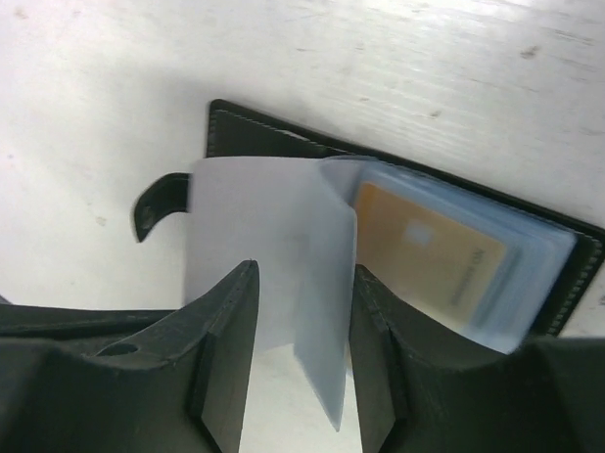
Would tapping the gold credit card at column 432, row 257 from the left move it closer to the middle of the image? no
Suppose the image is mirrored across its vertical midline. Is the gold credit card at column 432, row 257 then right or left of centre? left
